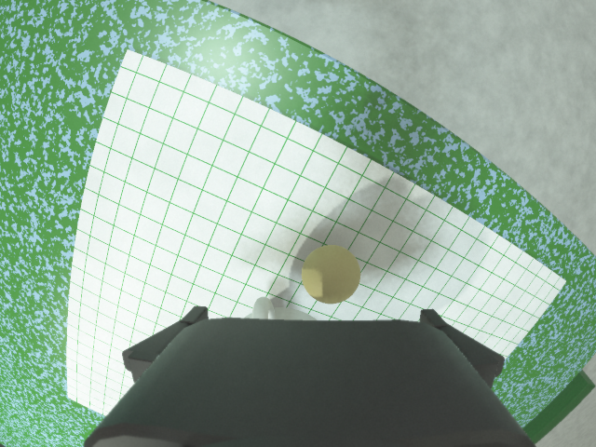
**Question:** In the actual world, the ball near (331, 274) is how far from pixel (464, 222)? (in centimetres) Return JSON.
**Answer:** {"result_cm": 11.5}

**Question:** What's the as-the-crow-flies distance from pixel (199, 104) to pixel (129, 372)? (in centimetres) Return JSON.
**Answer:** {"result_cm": 26.4}

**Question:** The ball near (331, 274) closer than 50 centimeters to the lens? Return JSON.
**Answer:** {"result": true}

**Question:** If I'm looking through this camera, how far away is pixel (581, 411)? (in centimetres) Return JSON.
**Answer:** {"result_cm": 156.1}

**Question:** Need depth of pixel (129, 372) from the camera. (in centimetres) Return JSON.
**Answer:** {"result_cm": 28.5}

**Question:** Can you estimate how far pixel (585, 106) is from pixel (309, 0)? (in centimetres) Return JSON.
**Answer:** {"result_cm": 95.9}

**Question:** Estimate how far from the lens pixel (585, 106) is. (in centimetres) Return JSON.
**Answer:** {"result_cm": 78.8}

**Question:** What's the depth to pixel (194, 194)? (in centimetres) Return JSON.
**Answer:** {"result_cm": 21.9}

